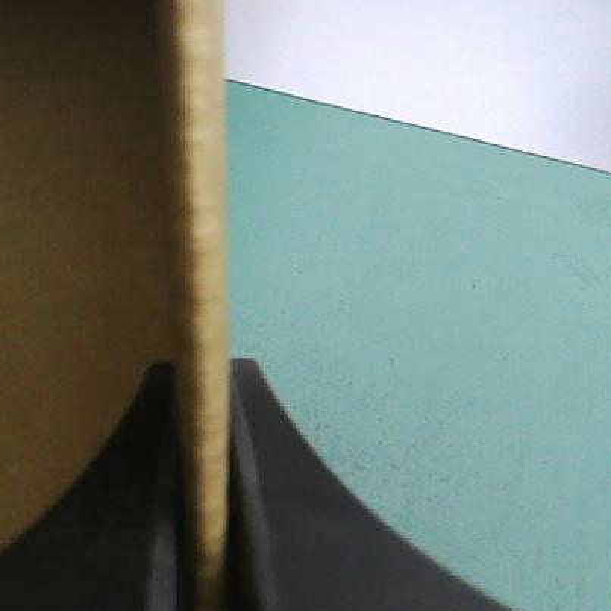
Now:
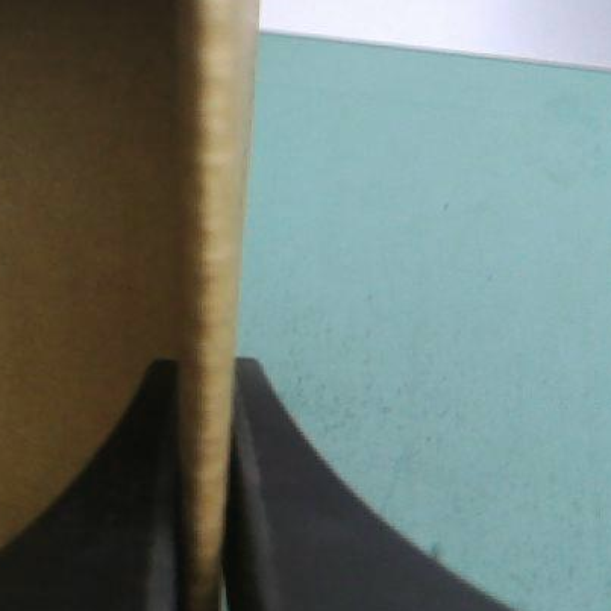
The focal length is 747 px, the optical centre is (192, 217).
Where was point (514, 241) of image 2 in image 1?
[533, 327]
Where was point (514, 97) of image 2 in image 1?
[549, 194]
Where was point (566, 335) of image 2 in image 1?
[571, 421]
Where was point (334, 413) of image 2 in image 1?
[344, 461]
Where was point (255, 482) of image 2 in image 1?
on the gripper
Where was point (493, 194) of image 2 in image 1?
[518, 281]
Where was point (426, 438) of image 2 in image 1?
[428, 498]
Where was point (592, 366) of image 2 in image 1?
[592, 453]
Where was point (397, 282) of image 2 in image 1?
[418, 350]
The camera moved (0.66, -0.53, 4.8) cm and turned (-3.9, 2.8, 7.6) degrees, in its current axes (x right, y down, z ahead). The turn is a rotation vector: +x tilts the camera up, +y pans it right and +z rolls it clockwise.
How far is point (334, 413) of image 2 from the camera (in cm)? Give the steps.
In image 1: (344, 461)
Lens distortion: small
Without the rotation = (344, 461) rotated by (3.9, -2.8, -7.6) degrees = (331, 385)
Parallax in y = 385 - 413 = -28 px
Pixels from centre = 385 - 217 = 168 px
Depth = (focal length · move down - pixels from centre · move ahead) / parallax = (747 · (-0.53) - 168 · 4.8) / (-28) = (-395.91 - 806.4) / (-28) = -1202.31 / (-28) = 42.9 cm
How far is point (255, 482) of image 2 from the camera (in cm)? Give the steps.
In image 1: it moves with the camera, so can't triangulate
Depth by eye ≈ 8.3 cm
